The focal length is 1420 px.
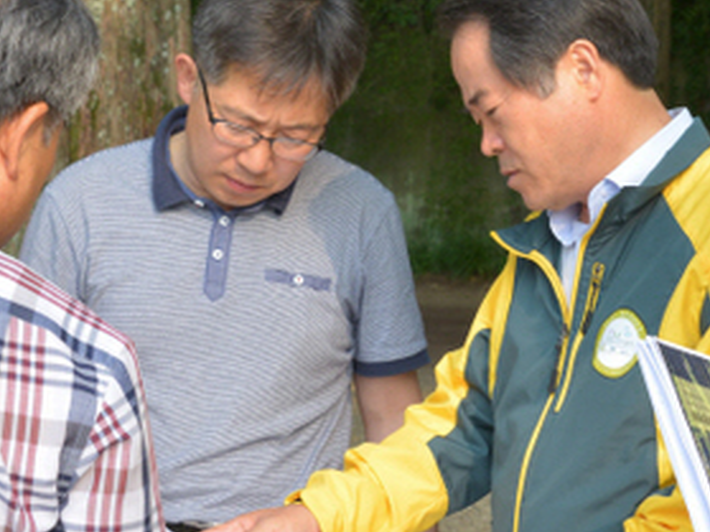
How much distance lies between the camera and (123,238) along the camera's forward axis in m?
2.68

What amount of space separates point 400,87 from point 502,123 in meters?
11.1

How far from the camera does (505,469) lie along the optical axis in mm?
2278

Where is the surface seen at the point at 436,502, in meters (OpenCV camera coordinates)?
(0.14, 0.39, 2.40)

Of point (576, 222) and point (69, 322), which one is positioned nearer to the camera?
point (69, 322)

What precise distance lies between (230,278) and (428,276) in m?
10.3

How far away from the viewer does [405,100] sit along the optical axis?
13.3 meters

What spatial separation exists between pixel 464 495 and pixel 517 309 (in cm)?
35

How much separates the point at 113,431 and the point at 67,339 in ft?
0.35

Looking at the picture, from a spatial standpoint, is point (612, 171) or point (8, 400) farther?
point (612, 171)

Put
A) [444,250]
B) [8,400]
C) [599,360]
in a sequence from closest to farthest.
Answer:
[8,400]
[599,360]
[444,250]

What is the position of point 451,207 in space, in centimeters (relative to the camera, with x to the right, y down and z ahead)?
(89, -54, 1306)

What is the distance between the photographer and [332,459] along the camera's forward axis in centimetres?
280

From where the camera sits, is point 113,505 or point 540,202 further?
point 540,202

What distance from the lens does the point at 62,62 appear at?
1668 millimetres

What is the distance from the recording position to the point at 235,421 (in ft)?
8.64

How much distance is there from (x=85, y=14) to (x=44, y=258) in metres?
1.07

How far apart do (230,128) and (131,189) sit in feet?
0.84

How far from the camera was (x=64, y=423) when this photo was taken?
1492mm

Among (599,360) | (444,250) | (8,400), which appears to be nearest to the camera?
(8,400)

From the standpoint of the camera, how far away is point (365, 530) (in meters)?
2.31

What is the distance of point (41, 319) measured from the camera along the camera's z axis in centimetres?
151

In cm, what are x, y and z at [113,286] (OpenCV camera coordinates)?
(-44, 3, 266)
